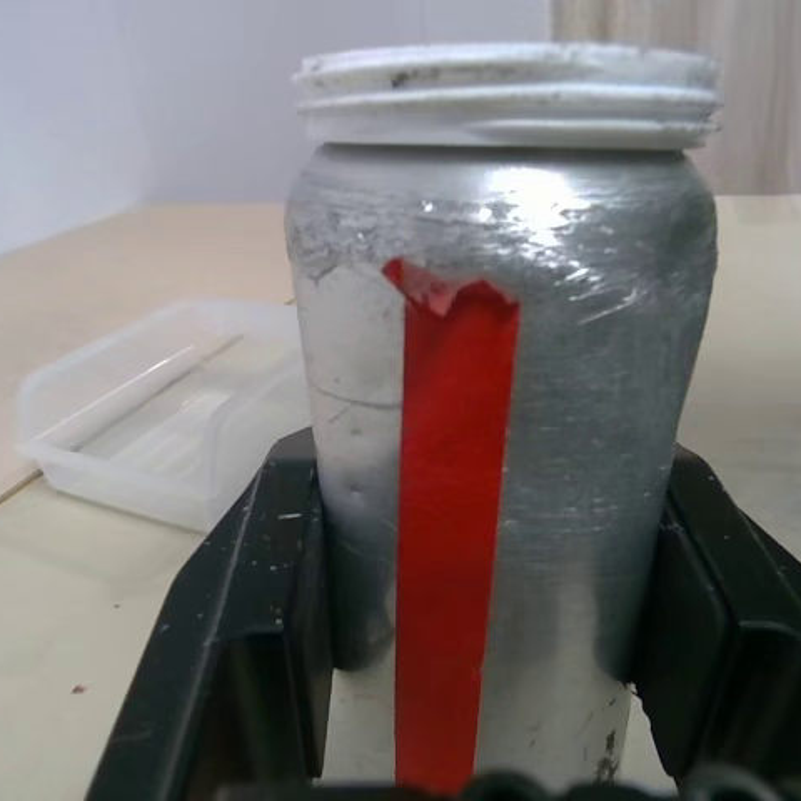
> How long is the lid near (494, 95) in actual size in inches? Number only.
1.5
